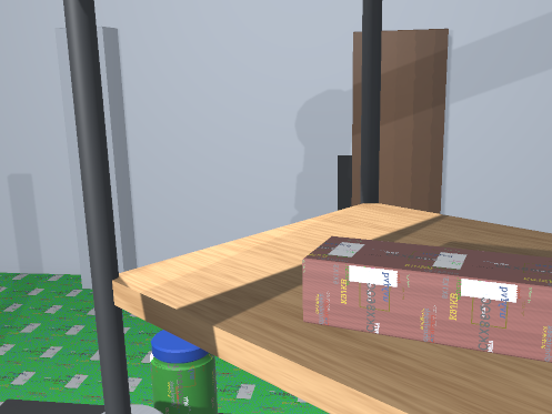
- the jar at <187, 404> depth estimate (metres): 0.61
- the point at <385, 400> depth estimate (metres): 0.25
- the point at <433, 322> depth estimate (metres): 0.30
